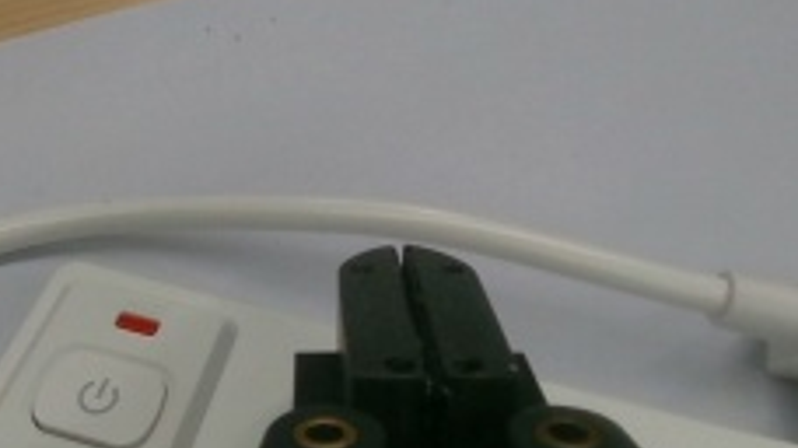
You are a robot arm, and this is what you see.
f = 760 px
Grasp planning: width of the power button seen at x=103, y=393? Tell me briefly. Approximately 1.8 cm.
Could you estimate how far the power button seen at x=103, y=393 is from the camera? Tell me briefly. It's roughly 10.9 cm from the lens.
